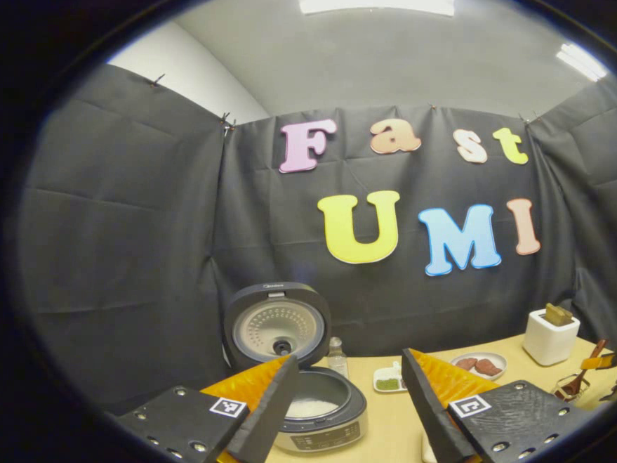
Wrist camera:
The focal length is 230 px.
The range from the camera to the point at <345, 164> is 100.9 cm.
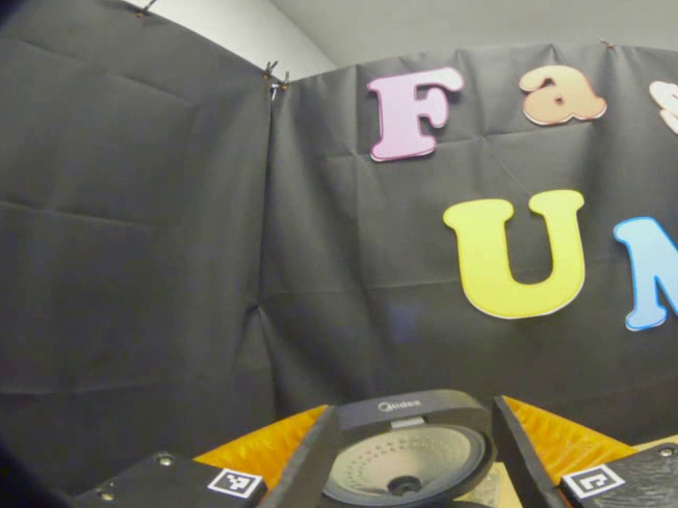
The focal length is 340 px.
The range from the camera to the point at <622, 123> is 59.9 cm.
